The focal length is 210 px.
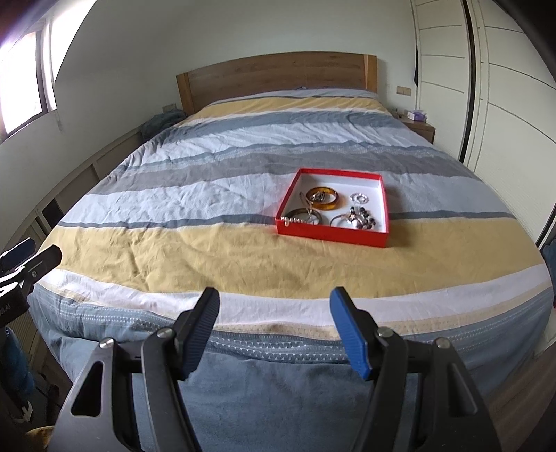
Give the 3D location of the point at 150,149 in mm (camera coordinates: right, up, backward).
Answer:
(-714, 486, -1002)

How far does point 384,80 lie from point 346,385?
225.2 centimetres

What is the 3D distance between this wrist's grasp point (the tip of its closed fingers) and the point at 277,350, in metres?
0.147

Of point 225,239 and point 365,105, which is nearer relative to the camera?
point 225,239

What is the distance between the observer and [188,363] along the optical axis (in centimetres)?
6.4

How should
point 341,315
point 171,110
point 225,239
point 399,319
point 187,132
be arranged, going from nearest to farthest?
point 341,315 → point 399,319 → point 225,239 → point 187,132 → point 171,110

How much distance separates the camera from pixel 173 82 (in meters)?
1.528

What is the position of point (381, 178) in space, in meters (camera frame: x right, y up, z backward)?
(0.246, 0.128, -0.440)

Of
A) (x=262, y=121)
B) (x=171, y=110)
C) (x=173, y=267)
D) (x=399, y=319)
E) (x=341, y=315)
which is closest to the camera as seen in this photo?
(x=341, y=315)

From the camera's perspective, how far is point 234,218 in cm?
43.8

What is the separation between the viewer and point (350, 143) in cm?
70.7

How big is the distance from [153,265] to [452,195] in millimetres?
736

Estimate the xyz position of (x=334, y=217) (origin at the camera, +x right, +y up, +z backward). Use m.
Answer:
(0.115, 0.033, -0.407)

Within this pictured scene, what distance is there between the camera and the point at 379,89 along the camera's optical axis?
1.499 meters

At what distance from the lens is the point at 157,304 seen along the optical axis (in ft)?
0.979

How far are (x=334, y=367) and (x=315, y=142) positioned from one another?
734mm

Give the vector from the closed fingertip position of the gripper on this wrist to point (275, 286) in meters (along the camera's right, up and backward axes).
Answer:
(0.000, -0.042, -0.186)

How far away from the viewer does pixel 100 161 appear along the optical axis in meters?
1.232

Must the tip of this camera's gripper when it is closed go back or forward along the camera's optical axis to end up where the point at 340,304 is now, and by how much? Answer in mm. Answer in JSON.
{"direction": "back", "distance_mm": 32}

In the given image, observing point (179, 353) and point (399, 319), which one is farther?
point (399, 319)

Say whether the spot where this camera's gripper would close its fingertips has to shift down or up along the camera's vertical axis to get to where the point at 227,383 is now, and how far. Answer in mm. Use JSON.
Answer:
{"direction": "down", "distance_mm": 121}

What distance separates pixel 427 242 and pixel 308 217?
0.246 meters

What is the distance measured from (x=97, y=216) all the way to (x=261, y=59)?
1.759m

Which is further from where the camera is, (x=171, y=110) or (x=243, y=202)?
(x=171, y=110)

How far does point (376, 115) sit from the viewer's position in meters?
1.094

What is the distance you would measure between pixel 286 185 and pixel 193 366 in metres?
0.485

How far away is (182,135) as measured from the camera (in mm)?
1166
